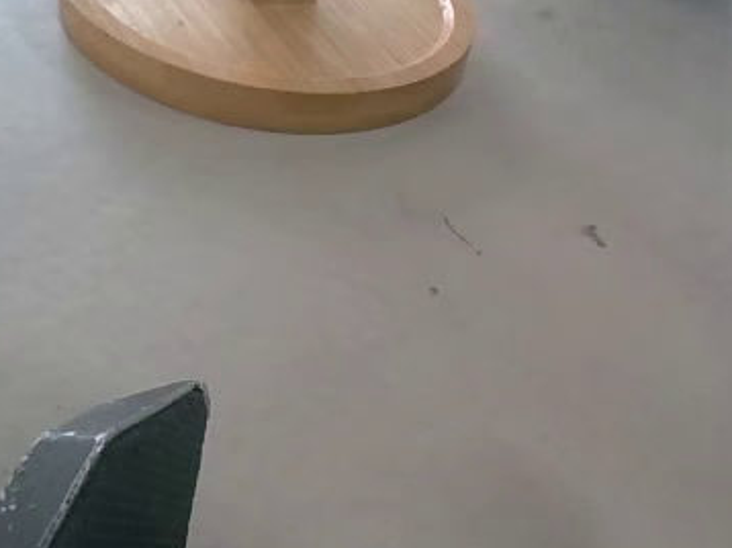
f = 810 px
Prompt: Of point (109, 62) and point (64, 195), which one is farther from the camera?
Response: point (109, 62)

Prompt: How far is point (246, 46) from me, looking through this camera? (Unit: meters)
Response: 0.220

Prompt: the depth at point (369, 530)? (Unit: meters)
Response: 0.127

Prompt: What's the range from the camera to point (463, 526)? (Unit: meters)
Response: 0.131

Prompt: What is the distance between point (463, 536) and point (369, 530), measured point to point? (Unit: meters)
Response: 0.016

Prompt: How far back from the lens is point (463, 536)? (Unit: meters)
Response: 0.129

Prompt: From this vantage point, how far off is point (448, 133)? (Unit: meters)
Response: 0.226

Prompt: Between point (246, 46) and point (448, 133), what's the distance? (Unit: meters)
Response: 0.058

